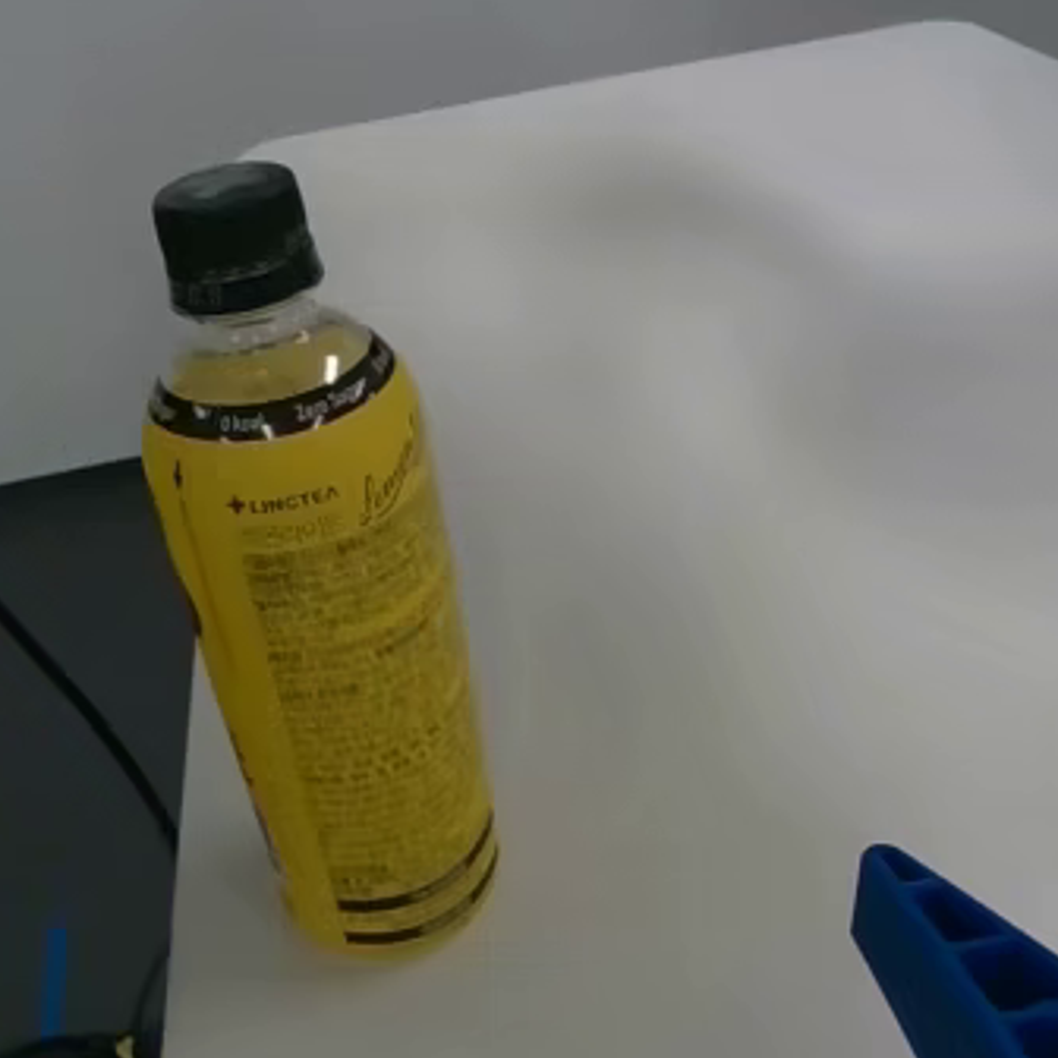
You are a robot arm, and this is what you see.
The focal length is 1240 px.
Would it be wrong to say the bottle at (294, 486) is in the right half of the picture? yes
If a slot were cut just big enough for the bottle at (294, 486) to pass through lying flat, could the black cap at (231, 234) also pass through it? yes
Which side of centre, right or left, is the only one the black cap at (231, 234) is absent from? right
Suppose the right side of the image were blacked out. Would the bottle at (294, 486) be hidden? no
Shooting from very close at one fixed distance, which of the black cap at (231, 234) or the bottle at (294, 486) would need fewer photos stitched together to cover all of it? the black cap
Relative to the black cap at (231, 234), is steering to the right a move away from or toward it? away from
